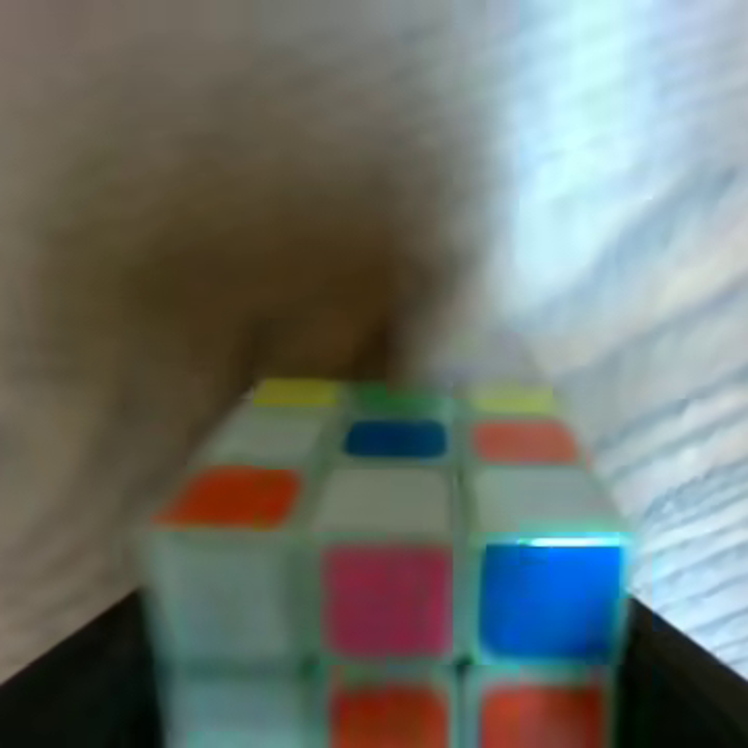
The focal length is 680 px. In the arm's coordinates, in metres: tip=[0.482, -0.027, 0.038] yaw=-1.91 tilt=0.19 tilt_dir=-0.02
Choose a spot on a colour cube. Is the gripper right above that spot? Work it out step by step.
Colour cube: pixel (397, 582)
Going straight down, the gripper lands at: (382, 615)
Error right in the picture ≈ 0.002 m
Error up in the picture ≈ 0.010 m
Picture right, in the arm's axes = (cos(yaw), sin(yaw)) = (cos(-1.91), sin(-1.91)) = (-0.333, -0.943)
Picture up, in the arm's axes = (-sin(yaw), cos(yaw)) = (0.943, -0.333)
Move = error right * picture right + error up * picture up = 0.002 * (-0.333, -0.943) + 0.010 * (0.943, -0.333) = (0.009, -0.005) m
Goal = tip + move = (0.482, -0.027) + (0.009, -0.005) = (0.491, -0.032) m
Distance to move = sqrt(0.009^2 + (-0.005)^2) = 0.010 m
Lined up (within 0.02 m)? 0.010 < 0.02, so yes
